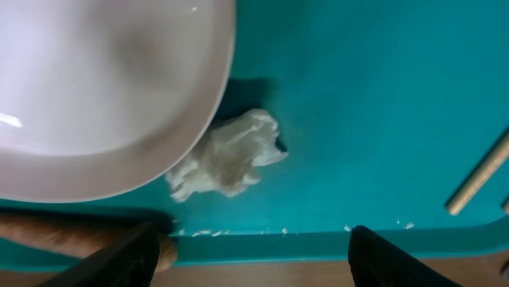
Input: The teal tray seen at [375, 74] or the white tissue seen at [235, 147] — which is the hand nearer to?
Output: the white tissue
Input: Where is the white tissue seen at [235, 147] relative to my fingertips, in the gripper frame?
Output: left: 8 mm, up: 21 mm, forward: 30 mm
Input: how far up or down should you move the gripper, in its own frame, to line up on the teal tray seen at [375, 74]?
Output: up: 48 mm
